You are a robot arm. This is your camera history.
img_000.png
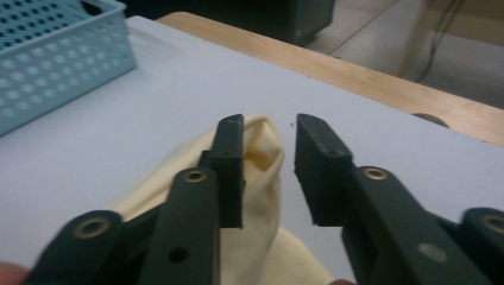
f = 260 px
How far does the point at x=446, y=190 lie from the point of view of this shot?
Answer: 22.3 cm
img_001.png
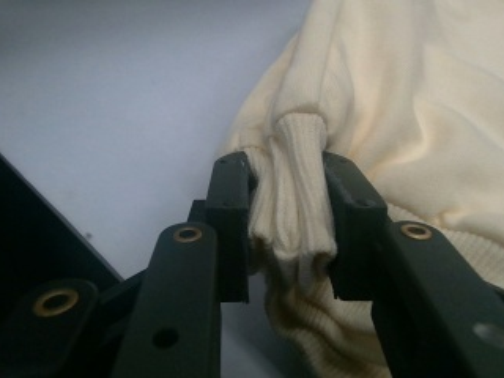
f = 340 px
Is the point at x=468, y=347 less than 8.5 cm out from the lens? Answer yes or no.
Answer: yes
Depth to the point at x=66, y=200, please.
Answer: 12.9 cm
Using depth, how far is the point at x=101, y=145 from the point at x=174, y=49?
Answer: 7.2 cm
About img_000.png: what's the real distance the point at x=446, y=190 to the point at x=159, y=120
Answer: 29.6 cm
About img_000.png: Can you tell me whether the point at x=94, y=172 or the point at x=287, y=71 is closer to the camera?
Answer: the point at x=94, y=172
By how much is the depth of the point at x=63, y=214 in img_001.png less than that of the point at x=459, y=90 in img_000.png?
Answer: 127.3 cm
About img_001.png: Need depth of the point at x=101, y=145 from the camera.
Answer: 14.5 cm
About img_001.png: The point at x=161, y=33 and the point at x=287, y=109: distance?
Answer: 12.3 cm
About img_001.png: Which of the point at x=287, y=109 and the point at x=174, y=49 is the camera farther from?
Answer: the point at x=174, y=49
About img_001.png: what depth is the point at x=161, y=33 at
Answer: 19.1 cm
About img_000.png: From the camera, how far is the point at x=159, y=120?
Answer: 30.2 cm
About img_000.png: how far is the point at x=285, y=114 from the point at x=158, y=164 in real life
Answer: 14.9 cm
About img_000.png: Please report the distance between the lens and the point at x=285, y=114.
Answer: 30.0 cm
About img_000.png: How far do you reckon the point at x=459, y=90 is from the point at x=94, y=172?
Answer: 175.2 cm
